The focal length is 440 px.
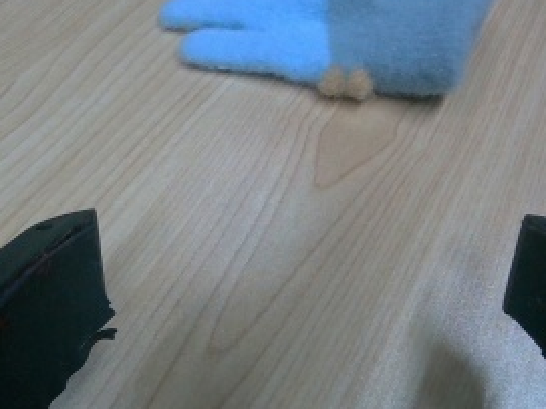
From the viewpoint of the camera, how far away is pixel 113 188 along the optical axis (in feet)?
0.459

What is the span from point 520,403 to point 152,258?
0.100 m

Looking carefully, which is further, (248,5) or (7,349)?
(248,5)

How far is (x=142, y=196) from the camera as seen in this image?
0.451 feet

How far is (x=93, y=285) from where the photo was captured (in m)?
0.085

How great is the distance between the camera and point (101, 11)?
200 mm

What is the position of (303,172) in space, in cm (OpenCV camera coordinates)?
(1.0, -1.0, 14.1)

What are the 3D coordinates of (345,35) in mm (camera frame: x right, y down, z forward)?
(26, -61, 160)

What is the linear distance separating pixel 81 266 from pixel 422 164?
10.6 cm

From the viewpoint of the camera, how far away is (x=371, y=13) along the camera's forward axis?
0.164 metres

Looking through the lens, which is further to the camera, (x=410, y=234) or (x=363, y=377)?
(x=410, y=234)

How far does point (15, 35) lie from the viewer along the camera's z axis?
191mm

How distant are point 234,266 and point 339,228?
0.107ft

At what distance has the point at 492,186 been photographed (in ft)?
0.446

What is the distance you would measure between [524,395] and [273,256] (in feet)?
0.227

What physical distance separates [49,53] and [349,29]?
124mm

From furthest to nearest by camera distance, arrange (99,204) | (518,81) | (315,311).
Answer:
(518,81)
(99,204)
(315,311)

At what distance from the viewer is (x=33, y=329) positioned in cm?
6.7

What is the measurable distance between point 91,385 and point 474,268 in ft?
0.341

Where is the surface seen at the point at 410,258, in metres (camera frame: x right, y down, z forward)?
(0.038, 0.015, 0.122)

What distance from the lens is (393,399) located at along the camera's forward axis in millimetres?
101

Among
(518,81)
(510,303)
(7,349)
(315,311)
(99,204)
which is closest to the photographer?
(7,349)
